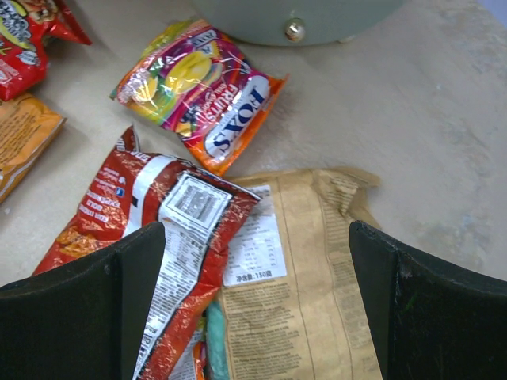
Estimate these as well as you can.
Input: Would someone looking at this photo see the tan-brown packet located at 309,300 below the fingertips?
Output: Yes.
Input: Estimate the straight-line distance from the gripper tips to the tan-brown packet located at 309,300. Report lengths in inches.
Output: Around 6.5 inches, I'd say.
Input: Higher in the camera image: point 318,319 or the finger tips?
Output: The finger tips are higher in the camera image.
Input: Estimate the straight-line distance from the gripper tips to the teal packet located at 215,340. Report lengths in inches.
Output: Around 7.2 inches, I'd say.
